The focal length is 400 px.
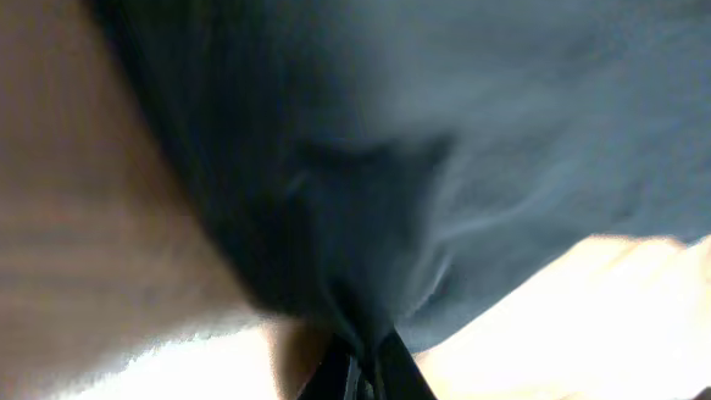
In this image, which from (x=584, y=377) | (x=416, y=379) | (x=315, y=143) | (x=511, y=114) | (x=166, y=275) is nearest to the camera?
(x=416, y=379)

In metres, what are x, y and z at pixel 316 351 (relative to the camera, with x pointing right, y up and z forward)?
(-0.012, -0.046, 0.119)

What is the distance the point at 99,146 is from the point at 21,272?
0.093 feet

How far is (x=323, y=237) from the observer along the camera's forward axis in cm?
11.2

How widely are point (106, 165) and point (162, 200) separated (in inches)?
0.50

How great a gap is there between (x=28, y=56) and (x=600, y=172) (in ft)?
0.72

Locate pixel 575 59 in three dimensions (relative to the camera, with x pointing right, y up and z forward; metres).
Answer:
(0.094, 0.060, 0.167)

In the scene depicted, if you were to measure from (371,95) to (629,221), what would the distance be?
0.19 m

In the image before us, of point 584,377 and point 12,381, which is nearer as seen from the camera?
point 12,381

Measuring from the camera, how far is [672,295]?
0.30 metres

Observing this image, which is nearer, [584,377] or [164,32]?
[164,32]

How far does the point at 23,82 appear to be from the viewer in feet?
0.23

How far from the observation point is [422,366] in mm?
153

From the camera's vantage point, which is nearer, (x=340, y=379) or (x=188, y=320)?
(x=340, y=379)

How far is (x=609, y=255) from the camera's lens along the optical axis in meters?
0.23

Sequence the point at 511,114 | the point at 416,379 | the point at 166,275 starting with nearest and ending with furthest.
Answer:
the point at 416,379 → the point at 166,275 → the point at 511,114

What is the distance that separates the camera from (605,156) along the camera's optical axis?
0.640 ft

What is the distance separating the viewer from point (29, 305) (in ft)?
0.26

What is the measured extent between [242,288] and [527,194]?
4.86 inches

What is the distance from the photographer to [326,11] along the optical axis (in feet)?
0.32

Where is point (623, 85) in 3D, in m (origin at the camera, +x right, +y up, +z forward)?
(0.131, 0.056, 0.191)

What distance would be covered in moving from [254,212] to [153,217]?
0.02 m

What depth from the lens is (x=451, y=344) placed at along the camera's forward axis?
0.527 feet
